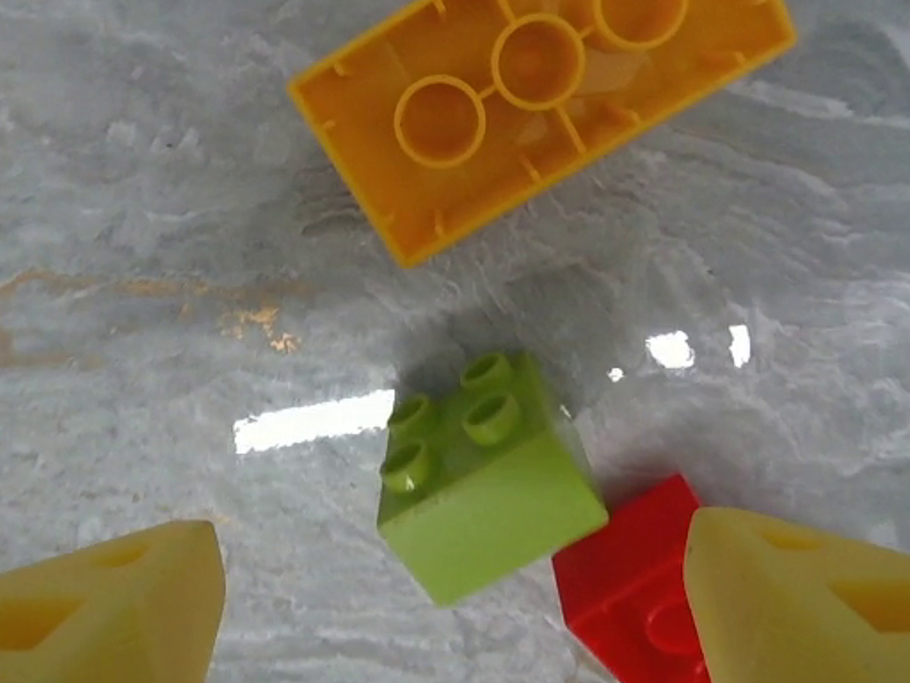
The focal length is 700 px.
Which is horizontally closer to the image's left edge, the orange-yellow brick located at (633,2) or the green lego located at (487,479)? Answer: The green lego
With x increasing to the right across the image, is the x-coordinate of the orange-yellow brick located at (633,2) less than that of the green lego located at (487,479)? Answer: No
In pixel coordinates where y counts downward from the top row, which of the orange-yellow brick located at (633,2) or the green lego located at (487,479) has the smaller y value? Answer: The orange-yellow brick
